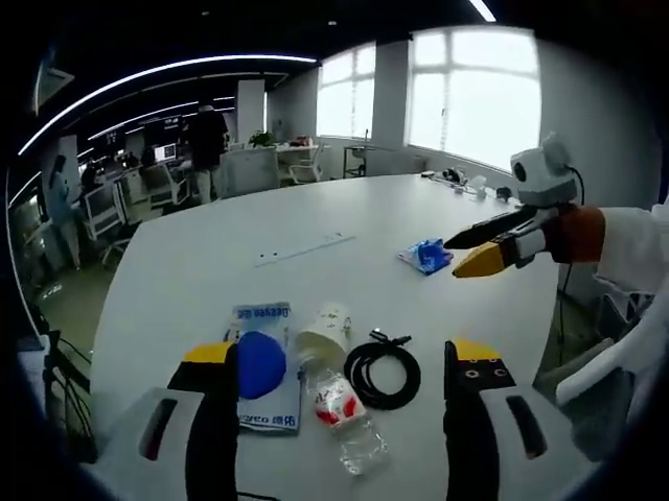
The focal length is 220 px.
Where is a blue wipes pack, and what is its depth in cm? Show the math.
Pixel: (425, 255)
Endpoints: (418, 243), (434, 273)
Apparent span = √((434 - 418)² + (273 - 243)²) = 34 px
Actual span ≈ 8.2 cm
Distance from the camera = focal length · actual span / apparent span = 220 · 8.2 / 34 = 53.1 cm
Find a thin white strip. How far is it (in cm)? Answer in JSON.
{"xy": [303, 248], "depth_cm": 56.3}
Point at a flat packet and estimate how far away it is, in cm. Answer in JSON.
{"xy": [274, 410], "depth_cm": 21.1}
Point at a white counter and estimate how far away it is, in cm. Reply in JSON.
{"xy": [314, 224], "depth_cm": 68.8}
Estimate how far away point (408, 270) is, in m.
0.497
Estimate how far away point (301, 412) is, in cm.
21.6
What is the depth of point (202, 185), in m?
2.188
